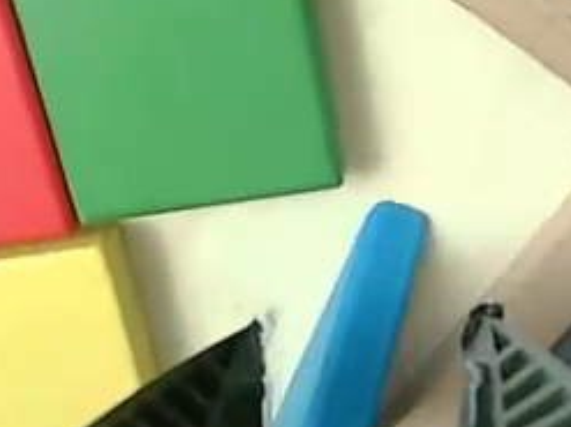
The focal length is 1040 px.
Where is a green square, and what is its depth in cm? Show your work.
Pixel: (174, 47)
Edges: (40, 94), (317, 44)
Size in the image = sqrt((317 - 40)^2 + (94 - 44)^2) = 281 px
Physical size: about 3.5 cm
Depth = focal length * physical size / size in the image = 1040 * 3.5 / 281 = 13.0 cm
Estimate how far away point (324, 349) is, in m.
0.14
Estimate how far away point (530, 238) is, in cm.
14.4
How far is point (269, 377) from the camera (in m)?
0.15
